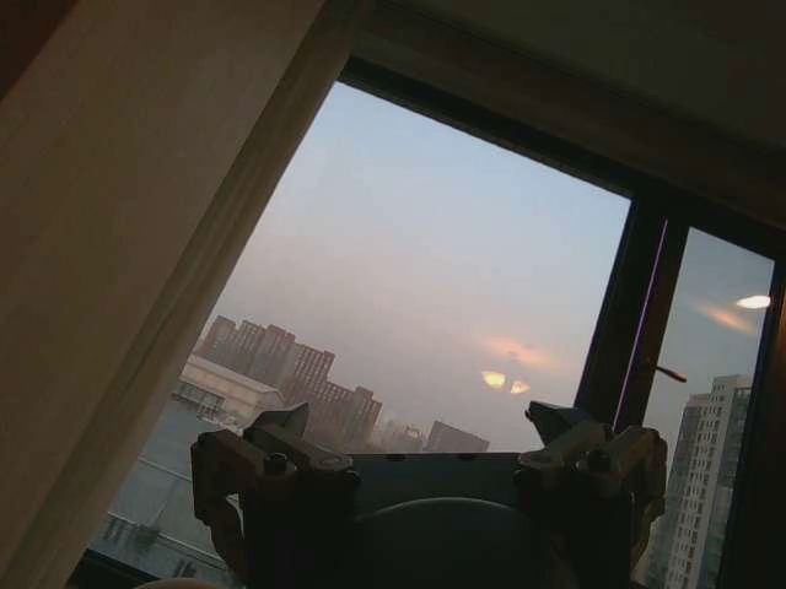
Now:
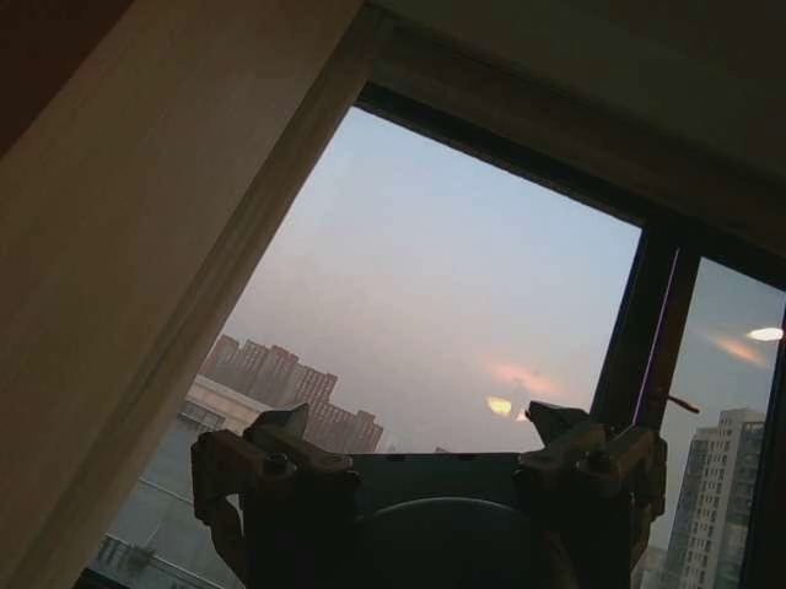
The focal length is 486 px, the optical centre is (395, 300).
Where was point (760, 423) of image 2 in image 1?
[750, 389]
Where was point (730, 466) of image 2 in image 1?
[722, 431]
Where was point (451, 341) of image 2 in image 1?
[442, 317]
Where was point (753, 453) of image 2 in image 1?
[743, 418]
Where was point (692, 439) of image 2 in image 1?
[685, 406]
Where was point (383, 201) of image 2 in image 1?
[372, 179]
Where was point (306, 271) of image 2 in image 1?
[296, 252]
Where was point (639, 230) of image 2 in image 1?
[628, 201]
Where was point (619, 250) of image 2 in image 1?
[609, 223]
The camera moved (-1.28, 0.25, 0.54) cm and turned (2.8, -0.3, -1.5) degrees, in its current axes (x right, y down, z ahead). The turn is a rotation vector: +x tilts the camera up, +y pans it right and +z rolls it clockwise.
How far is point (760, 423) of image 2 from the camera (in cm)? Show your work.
Same point in image 1: (750, 389)
Lens distortion: small
Without the rotation = (750, 389) rotated by (-2.8, 0.3, 1.5) degrees = (755, 424)
Disparity in x = 755 - 760 = -5 px, too small to triangulate
Estimated depth ≈ 103.0 cm
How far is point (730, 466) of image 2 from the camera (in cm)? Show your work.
Same point in image 1: (722, 431)
Lens distortion: small
Without the rotation = (722, 431) rotated by (-2.8, 0.3, 1.5) degrees = (727, 466)
Disparity in x = 727 - 730 = -3 px, too small to triangulate
Estimated depth ≈ 101.0 cm
